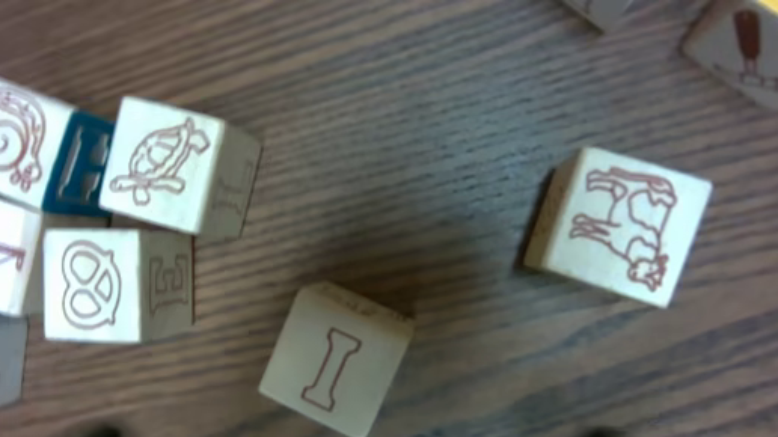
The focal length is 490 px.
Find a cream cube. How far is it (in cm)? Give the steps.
Position in the image: (621, 211)
Edges: (598, 286), (638, 159)
Size in the image = sqrt((638 - 598)^2 + (286 - 159)^2) = 133 px
True size: about 3.0 cm
Depth = focal length * true size / size in the image = 490 * 3.0 / 133 = 11.1 cm
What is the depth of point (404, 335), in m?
0.12
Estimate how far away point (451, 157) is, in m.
0.14
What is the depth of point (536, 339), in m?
0.14
